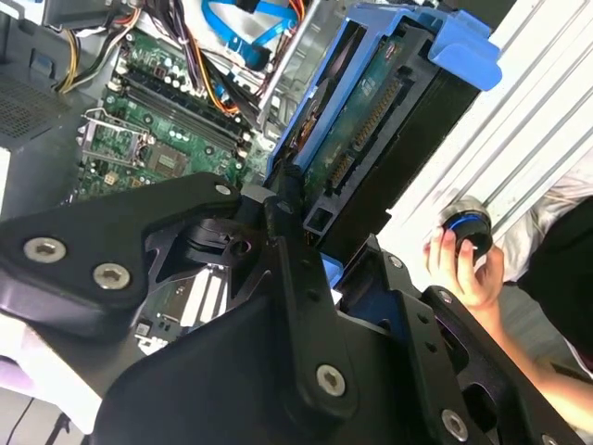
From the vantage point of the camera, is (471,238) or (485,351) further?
(471,238)

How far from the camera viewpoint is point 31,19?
0.23 meters

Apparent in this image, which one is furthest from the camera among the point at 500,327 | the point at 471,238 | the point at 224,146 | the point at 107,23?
the point at 500,327

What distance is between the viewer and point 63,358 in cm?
6.0

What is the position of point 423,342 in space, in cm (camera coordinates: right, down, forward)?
(3.0, 2.8, 8.4)

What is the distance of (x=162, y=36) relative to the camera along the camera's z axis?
0.37m

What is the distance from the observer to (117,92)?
15.27 inches

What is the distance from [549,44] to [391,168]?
405 mm

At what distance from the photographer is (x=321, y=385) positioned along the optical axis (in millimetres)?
61

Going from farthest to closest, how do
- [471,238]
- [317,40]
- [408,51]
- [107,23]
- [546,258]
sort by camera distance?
[546,258] → [471,238] → [317,40] → [107,23] → [408,51]

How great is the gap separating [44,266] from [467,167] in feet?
1.59

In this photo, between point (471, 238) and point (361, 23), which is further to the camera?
point (471, 238)

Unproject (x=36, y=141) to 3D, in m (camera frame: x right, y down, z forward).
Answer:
(-0.226, -0.069, 0.318)

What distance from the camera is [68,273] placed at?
0.206 ft

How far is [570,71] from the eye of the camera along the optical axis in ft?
1.31

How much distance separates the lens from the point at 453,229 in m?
0.47

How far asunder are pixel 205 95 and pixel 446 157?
0.29m

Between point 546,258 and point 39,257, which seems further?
point 546,258

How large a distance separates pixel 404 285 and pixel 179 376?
0.248 feet

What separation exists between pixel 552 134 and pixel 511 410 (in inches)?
18.21

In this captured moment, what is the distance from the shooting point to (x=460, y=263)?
457 millimetres

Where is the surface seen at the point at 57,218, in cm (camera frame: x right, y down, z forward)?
(-4.7, 0.0, 7.2)
